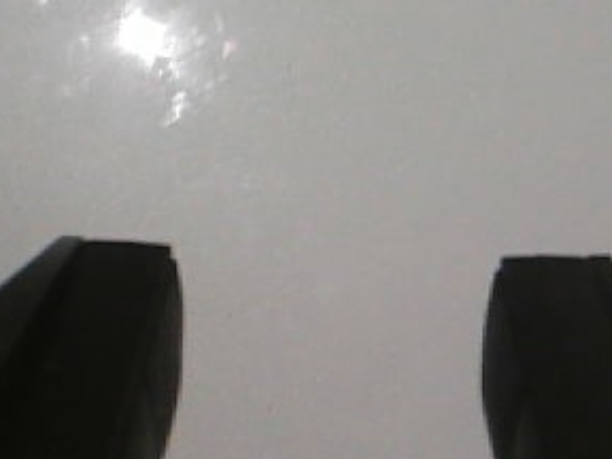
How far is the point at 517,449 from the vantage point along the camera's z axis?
0.098 meters

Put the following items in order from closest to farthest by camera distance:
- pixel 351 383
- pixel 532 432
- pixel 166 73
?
pixel 532 432, pixel 351 383, pixel 166 73

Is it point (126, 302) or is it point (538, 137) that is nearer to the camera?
point (126, 302)

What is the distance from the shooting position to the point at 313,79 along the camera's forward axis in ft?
1.447

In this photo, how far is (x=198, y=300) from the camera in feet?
1.380

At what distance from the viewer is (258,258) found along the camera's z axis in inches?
16.69

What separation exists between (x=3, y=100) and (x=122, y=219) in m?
0.074

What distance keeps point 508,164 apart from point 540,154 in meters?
0.014

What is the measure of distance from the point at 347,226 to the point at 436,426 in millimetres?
84

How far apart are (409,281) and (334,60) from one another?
0.327 ft

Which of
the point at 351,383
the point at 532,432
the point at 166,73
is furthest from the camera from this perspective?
the point at 166,73

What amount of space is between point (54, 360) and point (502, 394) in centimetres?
4.3

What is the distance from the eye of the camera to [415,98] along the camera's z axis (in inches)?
17.23

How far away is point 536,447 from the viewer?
0.089 m

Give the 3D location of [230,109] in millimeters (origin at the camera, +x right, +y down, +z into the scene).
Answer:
(-32, -50, 439)

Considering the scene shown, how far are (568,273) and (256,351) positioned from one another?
1.022ft

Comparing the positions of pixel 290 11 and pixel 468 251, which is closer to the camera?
pixel 468 251

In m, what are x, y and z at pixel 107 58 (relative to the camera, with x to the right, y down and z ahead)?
(-0.085, -0.073, 0.446)

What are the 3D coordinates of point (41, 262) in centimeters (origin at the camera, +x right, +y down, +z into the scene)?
(-2.7, 0.3, 11.0)

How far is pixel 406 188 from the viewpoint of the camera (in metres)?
0.429

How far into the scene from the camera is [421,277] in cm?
42.0

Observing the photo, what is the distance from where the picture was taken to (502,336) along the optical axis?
10.5 cm

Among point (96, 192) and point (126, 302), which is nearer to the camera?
point (126, 302)
